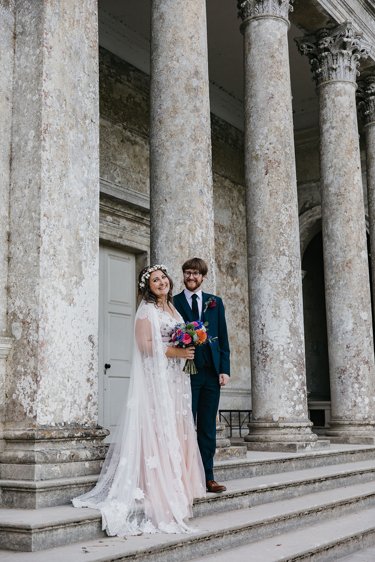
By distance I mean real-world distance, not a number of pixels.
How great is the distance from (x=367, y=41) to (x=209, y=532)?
848 centimetres

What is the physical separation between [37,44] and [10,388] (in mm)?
2529

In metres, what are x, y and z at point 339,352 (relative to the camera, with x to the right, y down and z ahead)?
(2.27, 1.08, 8.70)

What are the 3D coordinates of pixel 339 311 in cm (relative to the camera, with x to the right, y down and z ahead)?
(229, 46, 877)

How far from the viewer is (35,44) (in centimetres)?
433

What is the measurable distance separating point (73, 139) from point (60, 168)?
0.29m

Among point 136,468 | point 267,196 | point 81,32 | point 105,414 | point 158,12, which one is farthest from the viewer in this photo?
point 105,414

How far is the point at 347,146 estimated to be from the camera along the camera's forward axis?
29.6 ft

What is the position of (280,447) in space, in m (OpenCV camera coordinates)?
(1.03, 1.84, 6.42)

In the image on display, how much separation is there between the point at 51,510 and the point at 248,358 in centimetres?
966

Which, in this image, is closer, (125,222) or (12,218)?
(12,218)

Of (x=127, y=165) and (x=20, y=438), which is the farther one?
(x=127, y=165)

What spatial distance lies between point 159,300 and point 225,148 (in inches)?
366

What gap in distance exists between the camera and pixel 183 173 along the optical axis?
5328 mm

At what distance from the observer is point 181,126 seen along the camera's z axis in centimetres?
542

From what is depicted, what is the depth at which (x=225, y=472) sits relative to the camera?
4.96 meters

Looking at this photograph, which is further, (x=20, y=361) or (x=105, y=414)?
(x=105, y=414)

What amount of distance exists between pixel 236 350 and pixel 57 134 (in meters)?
8.77

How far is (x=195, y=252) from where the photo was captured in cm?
522

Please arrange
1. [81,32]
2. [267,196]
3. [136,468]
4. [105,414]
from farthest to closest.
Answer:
[105,414] → [267,196] → [81,32] → [136,468]

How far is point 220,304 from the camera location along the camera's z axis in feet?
15.0

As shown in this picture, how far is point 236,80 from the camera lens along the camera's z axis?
12.1 meters

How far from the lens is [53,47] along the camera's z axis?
4340 mm
